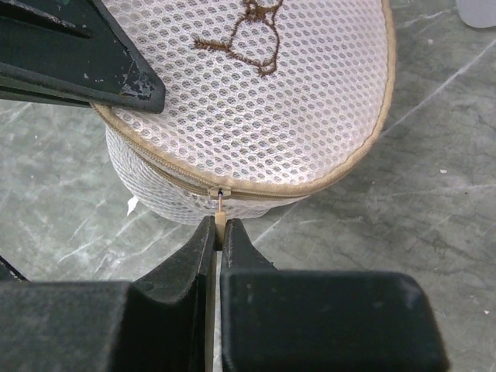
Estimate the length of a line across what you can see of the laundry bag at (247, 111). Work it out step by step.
Physical span ≈ 13.7 cm
Endpoints: (97, 111), (387, 111)
Span in pixels = 387 - 97 = 290 px
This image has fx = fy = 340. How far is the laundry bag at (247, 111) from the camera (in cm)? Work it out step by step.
Distance from the camera = focal length * physical span / span in pixels = 340 * 13.7 / 290 = 16.1 cm
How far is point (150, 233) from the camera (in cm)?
29.1
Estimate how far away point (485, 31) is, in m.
0.257
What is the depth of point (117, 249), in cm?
29.6
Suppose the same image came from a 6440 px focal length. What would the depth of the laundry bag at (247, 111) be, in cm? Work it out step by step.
Distance from the camera = focal length * physical span / span in pixels = 6440 * 13.7 / 290 = 304.2 cm
